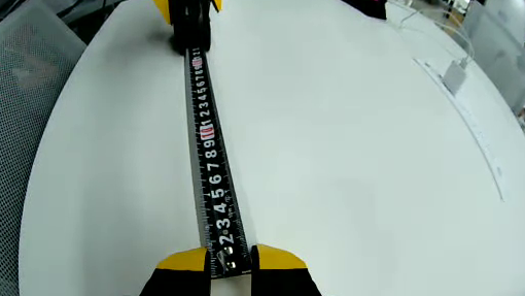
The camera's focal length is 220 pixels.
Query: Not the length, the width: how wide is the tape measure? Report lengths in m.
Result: 0.026 m
